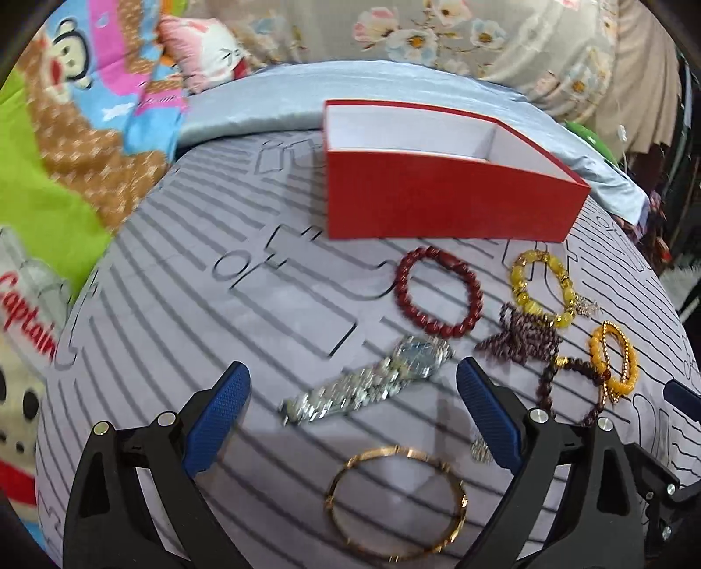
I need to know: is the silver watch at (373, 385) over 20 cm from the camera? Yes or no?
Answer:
no
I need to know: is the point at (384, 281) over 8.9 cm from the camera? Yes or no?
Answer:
yes
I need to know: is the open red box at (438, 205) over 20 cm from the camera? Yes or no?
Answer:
no
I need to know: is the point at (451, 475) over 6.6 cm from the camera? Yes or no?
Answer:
yes
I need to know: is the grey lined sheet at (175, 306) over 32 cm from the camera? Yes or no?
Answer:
no
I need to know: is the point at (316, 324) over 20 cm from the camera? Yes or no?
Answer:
no
